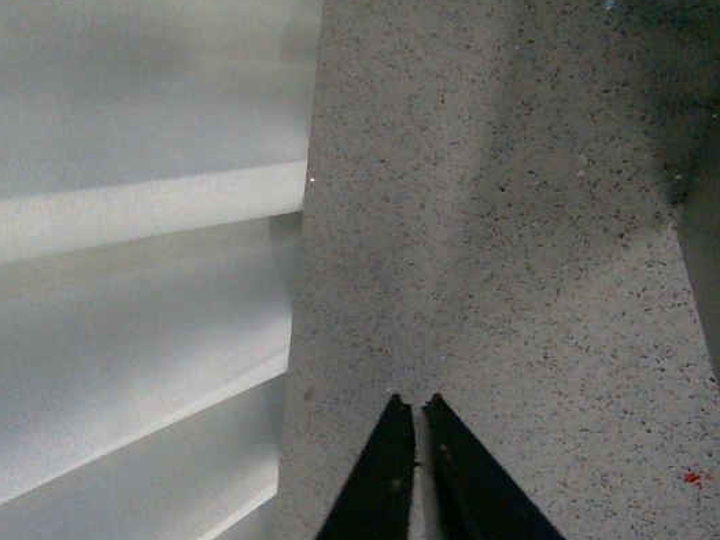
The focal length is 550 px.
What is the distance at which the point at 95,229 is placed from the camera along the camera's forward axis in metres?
0.285

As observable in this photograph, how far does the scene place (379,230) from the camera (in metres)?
0.357

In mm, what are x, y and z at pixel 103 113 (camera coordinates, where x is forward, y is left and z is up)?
(277, 129, 79)

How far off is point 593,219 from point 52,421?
30.6 centimetres

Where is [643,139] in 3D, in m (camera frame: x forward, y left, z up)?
(0.246, -0.127, 0.058)

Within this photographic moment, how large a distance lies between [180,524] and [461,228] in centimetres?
31.3

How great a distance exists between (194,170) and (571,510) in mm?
290

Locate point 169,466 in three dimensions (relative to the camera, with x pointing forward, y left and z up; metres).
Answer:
(0.403, 0.143, -0.148)

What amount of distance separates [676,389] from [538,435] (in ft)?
0.265

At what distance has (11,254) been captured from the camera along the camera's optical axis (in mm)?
256

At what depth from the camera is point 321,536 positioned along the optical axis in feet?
0.214

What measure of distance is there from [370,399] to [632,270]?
0.203 m

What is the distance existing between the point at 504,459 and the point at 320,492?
19.2cm

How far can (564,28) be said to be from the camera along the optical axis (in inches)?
10.26

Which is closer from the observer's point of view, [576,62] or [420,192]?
[576,62]

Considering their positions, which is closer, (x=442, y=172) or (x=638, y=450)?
(x=638, y=450)

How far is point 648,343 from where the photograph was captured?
0.853 ft

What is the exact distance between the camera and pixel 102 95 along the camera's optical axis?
0.909ft

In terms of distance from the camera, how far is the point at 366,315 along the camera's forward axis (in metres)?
0.379

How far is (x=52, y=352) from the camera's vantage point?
0.977ft

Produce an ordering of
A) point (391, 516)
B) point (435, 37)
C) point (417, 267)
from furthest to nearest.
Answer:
1. point (417, 267)
2. point (435, 37)
3. point (391, 516)

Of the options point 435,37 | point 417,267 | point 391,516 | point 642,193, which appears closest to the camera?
point 391,516

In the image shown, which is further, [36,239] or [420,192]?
[420,192]
